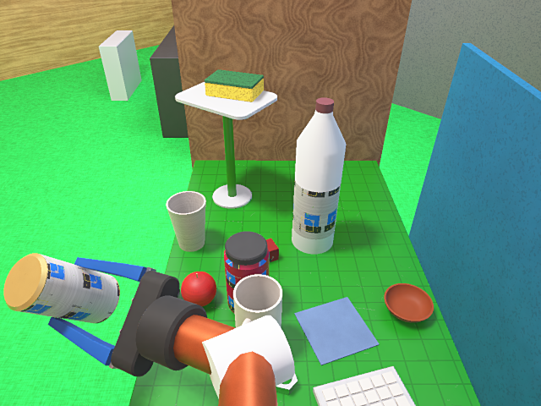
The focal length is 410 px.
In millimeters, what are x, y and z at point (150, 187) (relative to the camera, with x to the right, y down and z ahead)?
(-616, -80, 2078)

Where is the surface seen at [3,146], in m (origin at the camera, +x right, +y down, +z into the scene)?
(-1.579, -0.333, 2.406)

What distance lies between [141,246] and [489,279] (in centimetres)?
133.1

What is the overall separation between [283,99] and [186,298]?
1.855ft

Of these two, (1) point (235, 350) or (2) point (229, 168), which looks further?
(2) point (229, 168)

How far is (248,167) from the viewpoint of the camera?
1102 millimetres

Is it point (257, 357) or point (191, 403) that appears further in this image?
point (191, 403)

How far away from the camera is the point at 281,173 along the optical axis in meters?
1.076

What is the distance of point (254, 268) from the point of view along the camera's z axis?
2.073 ft

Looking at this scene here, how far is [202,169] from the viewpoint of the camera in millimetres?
1090

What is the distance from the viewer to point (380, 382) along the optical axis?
59.3 centimetres

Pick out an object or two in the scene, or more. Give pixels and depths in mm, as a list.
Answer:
- bowl (408, 303): 728 mm
- cup (188, 222): 779 mm
- can (60, 290): 465 mm
- bottle (318, 180): 725 mm

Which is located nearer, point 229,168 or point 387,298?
point 387,298

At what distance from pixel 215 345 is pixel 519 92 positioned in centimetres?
72.0

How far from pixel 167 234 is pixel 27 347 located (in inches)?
26.00

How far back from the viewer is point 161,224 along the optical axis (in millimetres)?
1841

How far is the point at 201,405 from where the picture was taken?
0.582m

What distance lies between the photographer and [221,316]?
0.706 metres
